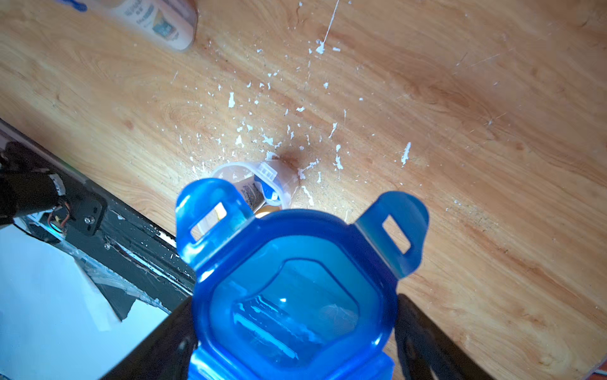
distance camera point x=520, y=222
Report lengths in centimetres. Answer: Approximately 28.2 centimetres.
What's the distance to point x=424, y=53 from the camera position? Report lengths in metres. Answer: Approximately 0.266 metres.
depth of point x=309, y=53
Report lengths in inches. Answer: Approximately 11.2 inches.
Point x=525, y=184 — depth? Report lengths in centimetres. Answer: Approximately 27.4 centimetres.
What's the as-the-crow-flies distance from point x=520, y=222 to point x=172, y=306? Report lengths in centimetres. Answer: Approximately 54.7 centimetres.
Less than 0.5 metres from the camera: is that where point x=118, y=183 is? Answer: Yes.
